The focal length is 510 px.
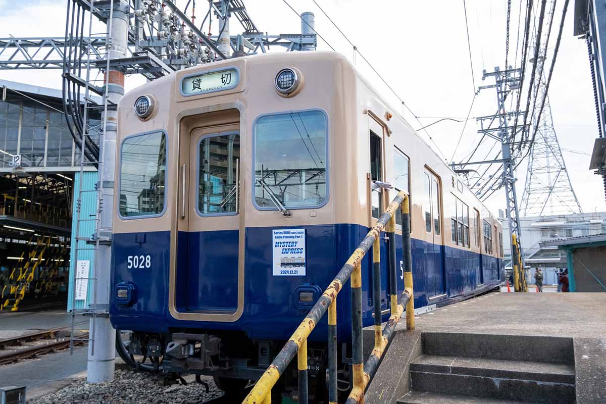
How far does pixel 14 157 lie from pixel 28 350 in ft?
39.3

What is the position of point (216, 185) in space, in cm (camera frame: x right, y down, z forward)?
(-84, -16, 495)

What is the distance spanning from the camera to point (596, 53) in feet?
20.8

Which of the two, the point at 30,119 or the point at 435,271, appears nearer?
the point at 435,271

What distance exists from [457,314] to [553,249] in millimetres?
37215

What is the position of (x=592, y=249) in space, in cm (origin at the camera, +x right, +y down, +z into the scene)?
(1137, 188, 1992)

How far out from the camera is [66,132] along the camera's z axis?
20.3m

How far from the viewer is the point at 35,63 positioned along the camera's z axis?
2097 centimetres

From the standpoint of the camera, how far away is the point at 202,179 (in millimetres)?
5000

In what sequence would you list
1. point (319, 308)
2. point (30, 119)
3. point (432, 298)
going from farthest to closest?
point (30, 119)
point (432, 298)
point (319, 308)

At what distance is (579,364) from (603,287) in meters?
17.6

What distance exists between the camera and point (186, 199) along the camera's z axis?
4.92 meters

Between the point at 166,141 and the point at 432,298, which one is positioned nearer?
the point at 166,141

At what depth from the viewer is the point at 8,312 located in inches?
769

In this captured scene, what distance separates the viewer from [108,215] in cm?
766

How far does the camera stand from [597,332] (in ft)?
13.8

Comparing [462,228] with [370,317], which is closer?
[370,317]

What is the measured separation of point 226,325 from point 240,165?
4.70 feet

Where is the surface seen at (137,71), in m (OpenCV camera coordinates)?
(-2.75, -2.16, 8.43)

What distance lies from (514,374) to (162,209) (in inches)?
132

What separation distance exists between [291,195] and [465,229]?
682 centimetres

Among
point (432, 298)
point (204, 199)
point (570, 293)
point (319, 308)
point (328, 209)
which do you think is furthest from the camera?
point (570, 293)

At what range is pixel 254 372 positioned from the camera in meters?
4.38
